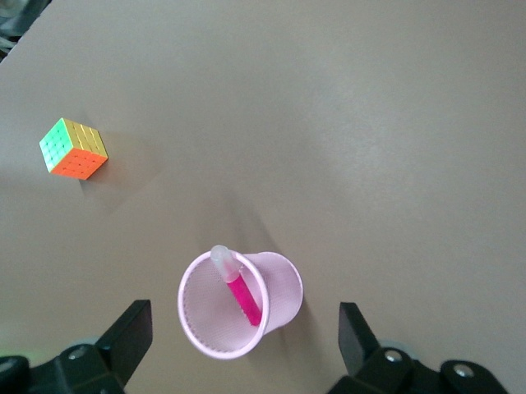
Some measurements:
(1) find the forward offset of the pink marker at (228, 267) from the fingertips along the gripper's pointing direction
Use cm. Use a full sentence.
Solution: Only counting the approach direction, the pink marker at (228, 267) is forward of the fingertip plane by 10.3 cm.
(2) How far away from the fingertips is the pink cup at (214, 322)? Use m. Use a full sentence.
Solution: Right now, the pink cup at (214, 322) is 0.163 m from the gripper tips.
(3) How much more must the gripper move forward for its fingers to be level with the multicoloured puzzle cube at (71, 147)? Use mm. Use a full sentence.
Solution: The approach depth from the fingertips to the multicoloured puzzle cube at (71, 147) is about 285 mm.
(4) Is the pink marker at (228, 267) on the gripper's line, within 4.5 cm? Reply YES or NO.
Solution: YES
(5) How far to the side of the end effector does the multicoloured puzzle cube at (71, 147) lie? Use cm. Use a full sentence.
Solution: The off-center distance of the multicoloured puzzle cube at (71, 147) from the gripper centerline is 25.9 cm left.
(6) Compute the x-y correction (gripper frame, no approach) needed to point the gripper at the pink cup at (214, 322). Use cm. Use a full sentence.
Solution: The alignment correction needed for the pink cup at (214, 322) in the gripper's own frame is 3.9 cm left and 7.0 cm down.
